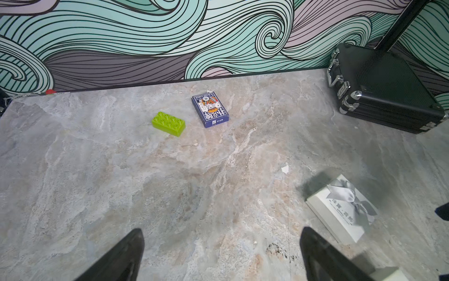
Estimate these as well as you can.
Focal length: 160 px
Can you work out the 3D position of the card pack relative to the camera? Please use x right, y down, z forward and give the numbers in m.
=> [-0.027, -0.071, 0.368]
